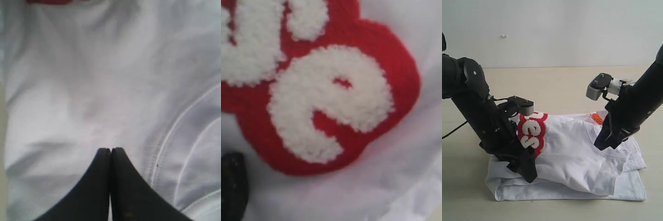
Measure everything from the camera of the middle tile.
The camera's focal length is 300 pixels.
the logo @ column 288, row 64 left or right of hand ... left
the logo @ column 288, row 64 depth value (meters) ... 0.11
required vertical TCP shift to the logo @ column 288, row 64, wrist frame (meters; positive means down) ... -0.04
